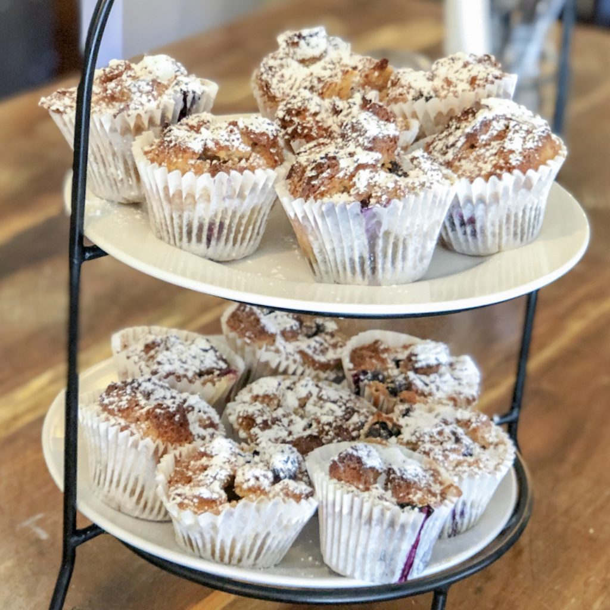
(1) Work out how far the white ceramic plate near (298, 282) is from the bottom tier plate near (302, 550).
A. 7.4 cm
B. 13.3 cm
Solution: B. 13.3 cm
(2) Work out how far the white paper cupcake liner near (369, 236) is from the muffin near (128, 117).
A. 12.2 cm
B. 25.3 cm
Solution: A. 12.2 cm
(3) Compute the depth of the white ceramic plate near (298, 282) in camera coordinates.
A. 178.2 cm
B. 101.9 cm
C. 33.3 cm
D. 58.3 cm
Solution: D. 58.3 cm
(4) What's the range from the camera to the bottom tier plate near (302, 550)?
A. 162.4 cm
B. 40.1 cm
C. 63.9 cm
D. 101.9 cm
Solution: C. 63.9 cm
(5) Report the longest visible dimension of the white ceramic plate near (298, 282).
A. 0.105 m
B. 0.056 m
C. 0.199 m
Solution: C. 0.199 m
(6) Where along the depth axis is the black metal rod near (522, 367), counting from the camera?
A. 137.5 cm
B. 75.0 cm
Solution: B. 75.0 cm
